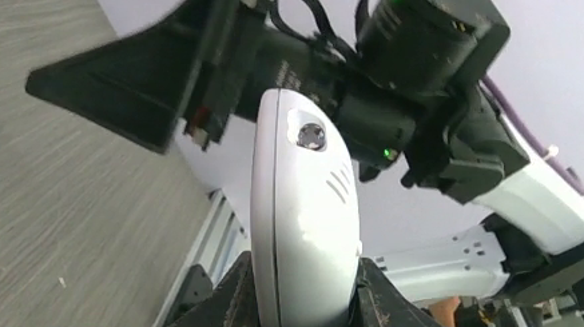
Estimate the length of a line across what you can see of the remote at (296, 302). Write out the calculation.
Real size ≈ 1.8 cm
Edges: (257, 304), (350, 301)
Size in the image = √((350 - 257)² + (304 - 301)²) = 93 px
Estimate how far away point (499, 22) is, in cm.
27.0
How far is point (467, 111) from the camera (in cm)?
31.1
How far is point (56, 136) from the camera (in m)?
0.46
